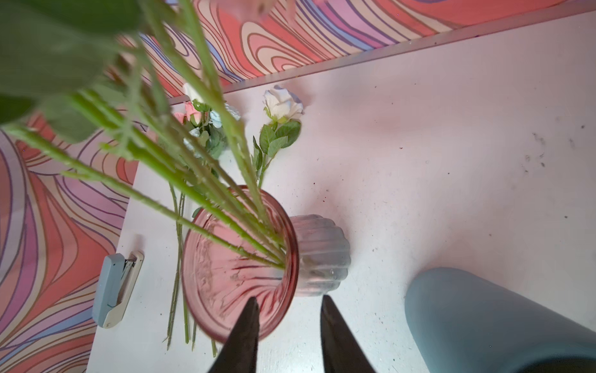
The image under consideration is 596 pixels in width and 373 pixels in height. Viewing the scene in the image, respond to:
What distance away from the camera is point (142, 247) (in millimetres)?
506

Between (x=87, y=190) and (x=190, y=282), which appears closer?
(x=190, y=282)

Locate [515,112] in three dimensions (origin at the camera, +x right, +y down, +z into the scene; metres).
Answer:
(0.279, -0.089, 0.292)

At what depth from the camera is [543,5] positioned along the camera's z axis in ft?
1.046

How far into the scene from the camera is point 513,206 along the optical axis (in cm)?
27.1

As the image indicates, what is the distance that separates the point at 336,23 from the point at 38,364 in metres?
0.917

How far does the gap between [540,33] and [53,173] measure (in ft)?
3.023

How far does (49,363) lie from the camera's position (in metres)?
0.471

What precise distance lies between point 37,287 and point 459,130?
86.7cm

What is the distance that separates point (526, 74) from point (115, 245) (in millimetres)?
918

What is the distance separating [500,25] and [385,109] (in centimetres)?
18.4

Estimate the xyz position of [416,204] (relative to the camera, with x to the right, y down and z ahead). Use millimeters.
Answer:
(164, 23, 311)

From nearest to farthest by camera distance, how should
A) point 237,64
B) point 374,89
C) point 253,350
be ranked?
point 253,350 → point 374,89 → point 237,64

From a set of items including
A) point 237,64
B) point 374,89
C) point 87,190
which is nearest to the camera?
point 374,89

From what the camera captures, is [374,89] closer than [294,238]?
No

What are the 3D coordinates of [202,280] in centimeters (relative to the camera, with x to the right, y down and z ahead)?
(-7.7, 6.9, 16.7)

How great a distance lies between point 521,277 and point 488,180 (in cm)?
10.7

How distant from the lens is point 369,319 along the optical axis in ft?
0.983

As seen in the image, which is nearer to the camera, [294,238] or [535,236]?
[294,238]

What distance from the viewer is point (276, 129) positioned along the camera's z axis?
41.6 centimetres

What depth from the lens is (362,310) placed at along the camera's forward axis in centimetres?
30.4

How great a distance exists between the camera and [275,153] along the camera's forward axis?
0.416 meters

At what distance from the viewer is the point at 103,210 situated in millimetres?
560
